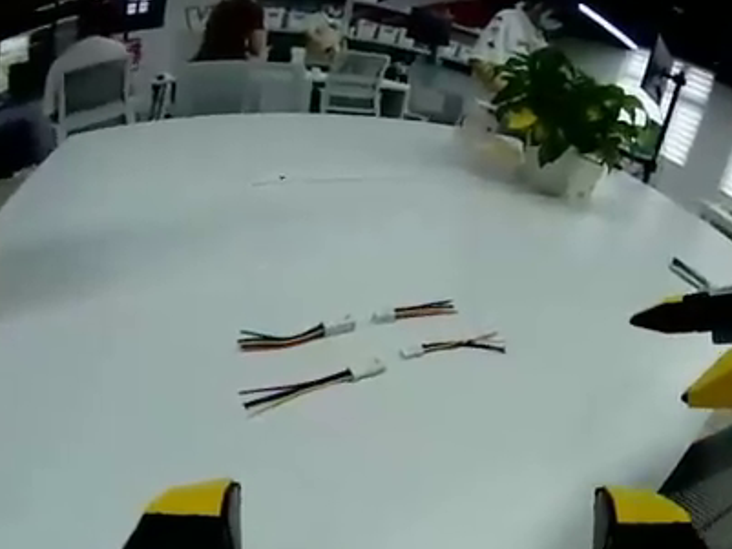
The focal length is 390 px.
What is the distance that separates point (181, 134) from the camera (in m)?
0.794

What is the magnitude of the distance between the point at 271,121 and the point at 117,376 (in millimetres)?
888

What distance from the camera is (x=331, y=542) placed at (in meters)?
0.161

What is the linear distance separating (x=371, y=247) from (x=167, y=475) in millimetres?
314

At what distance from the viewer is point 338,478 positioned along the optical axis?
19.5cm

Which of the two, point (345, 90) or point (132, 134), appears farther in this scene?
point (345, 90)

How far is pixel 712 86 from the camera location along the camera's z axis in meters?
2.972

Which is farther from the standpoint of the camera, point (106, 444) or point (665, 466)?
point (665, 466)

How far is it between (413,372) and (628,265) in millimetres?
481

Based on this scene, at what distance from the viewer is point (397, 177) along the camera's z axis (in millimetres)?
666

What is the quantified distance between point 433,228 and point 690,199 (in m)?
5.016

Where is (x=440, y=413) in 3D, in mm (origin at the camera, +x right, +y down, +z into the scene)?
(49, 93, 245)

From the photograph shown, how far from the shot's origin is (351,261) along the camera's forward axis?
39.7 cm

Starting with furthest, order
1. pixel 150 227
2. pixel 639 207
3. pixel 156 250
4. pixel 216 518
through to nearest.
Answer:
1. pixel 639 207
2. pixel 150 227
3. pixel 156 250
4. pixel 216 518

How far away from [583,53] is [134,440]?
6.015m

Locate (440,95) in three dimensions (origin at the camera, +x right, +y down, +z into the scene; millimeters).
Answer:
(557, -1466, 2863)

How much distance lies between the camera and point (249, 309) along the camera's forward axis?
1.021ft

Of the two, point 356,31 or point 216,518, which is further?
point 356,31

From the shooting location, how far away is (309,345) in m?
0.286

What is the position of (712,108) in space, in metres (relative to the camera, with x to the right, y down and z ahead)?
(4.212, -2.307, 3.046)

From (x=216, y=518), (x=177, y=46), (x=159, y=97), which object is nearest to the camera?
(x=216, y=518)

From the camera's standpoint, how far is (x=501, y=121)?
86.8 centimetres

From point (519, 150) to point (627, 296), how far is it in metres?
0.451
